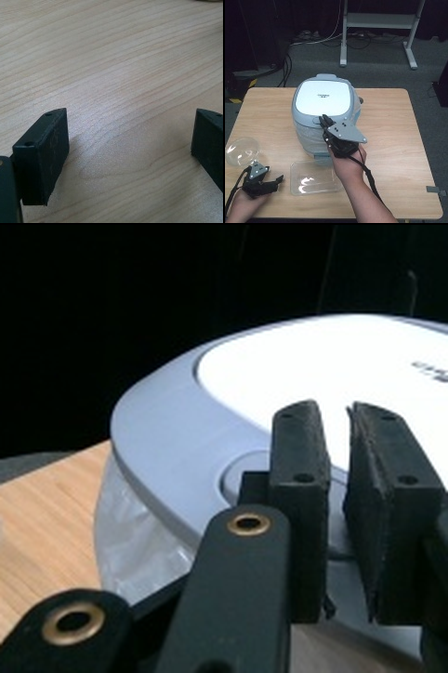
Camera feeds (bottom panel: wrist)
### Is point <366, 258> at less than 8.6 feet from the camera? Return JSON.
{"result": true}

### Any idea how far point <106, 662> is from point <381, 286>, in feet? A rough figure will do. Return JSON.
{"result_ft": 5}

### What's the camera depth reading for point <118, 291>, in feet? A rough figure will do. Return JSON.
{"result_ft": 4}

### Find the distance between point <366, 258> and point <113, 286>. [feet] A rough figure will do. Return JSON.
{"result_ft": 2}

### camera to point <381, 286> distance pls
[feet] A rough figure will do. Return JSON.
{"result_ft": 5}

